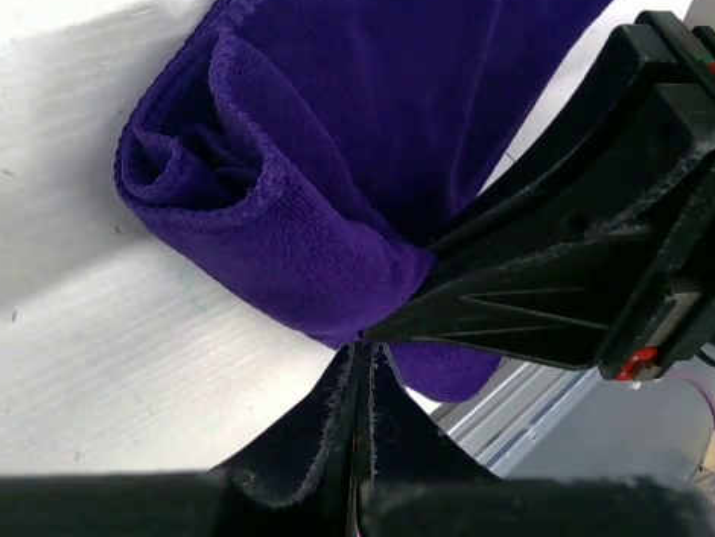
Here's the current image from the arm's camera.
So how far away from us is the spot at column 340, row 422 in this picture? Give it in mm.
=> Roughly 93 mm.
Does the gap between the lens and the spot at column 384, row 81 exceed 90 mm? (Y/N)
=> Y.
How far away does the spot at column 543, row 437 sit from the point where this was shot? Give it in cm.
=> Roughly 44.2 cm.
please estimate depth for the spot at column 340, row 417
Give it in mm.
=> Roughly 96 mm.
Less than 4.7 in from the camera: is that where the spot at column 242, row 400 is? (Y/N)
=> N.
